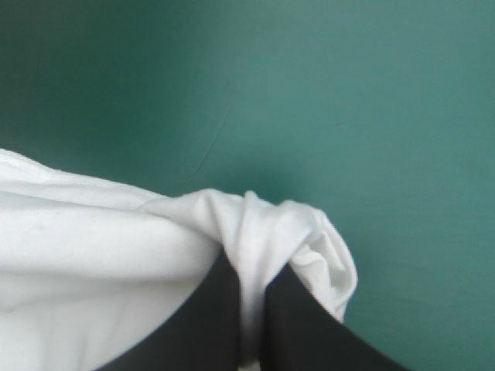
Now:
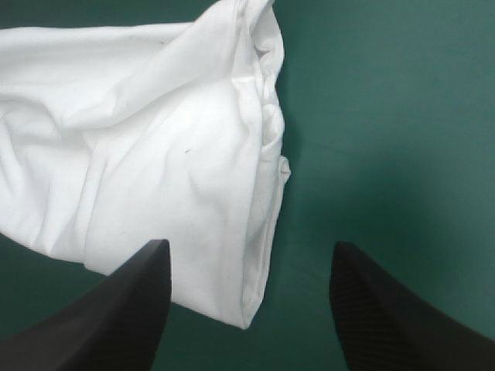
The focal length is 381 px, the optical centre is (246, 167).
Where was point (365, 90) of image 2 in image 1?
[413, 190]
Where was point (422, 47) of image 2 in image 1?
[467, 141]
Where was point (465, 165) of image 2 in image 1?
out of view
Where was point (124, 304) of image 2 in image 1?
on the gripper
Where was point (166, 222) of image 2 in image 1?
out of view
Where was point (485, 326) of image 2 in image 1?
out of view
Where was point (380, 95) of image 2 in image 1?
[431, 196]
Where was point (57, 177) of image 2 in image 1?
out of view
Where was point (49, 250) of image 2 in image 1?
out of view
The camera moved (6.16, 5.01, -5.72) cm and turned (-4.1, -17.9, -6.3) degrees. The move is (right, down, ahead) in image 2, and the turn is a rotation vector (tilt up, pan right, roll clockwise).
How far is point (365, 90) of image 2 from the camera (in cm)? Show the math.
Match in image 1: (413, 190)
Lens distortion: small
Without the rotation = (413, 190) rotated by (4.1, 17.9, 6.3) degrees = (579, 194)
Shift in x = 579 - 365 = 214 px
Pixels from centre = 579 - 246 = 333 px
Depth = (focal length * move right - pixels from centre * move ahead) / shift = (381 * 6.16 - 333 * (-5.72)) / 214 = (2346.96 - (-1904.76)) / 214 = 4251.72 / 214 = 19.9 cm
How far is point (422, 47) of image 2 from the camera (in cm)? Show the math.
Match in image 1: (467, 141)
Lens distortion: small
Without the rotation = (467, 141) rotated by (4.1, 17.9, 6.3) degrees = (676, 141)
Shift in x = 676 - 422 = 254 px
Pixels from centre = 676 - 246 = 430 px
Depth = (focal length * move right - pixels from centre * move ahead) / shift = (381 * 6.16 - 430 * (-5.72)) / 254 = (2346.96 - (-2459.6)) / 254 = 4806.56 / 254 = 18.9 cm
